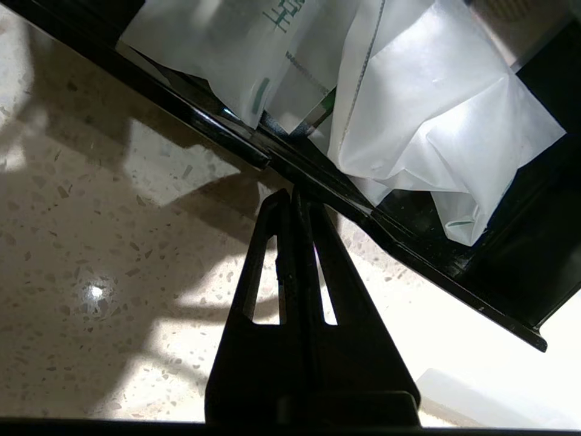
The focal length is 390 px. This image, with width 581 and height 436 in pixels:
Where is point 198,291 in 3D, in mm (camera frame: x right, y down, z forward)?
(-40, 32, 168)

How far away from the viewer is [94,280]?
15.2cm

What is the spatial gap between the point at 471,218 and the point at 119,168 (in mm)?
122

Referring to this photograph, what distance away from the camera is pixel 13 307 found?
147 mm

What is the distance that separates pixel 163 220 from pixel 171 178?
0.056 ft

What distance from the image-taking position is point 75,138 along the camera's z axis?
130 mm

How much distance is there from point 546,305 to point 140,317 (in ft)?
0.52

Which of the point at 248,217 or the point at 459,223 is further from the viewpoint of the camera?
the point at 248,217

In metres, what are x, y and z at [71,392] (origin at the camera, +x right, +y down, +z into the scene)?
(-0.100, 0.080, 0.170)

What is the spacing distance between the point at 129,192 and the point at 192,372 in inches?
3.71

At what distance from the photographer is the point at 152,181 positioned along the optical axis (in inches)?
5.66

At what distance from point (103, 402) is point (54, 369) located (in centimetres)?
3.0

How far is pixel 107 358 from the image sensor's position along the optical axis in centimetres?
16.8

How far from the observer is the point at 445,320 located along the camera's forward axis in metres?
0.22

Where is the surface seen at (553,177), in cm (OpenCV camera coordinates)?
(10.1, -1.5, 16.1)

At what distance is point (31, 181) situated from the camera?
5.16 inches

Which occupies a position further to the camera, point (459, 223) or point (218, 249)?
point (218, 249)

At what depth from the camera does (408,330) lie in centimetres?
21.3

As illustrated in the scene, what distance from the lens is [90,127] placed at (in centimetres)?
13.0

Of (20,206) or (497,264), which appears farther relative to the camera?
(497,264)
